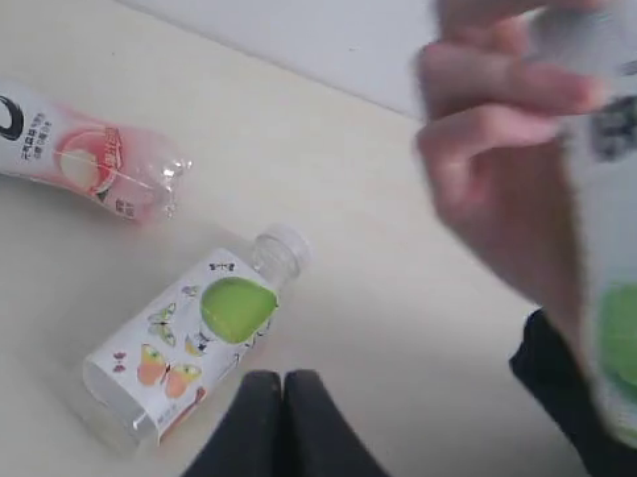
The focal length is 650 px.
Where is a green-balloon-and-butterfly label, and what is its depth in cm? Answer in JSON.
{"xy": [170, 355], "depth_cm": 36.9}
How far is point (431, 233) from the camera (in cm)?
53.8
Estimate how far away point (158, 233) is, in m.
0.489
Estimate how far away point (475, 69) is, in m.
0.193
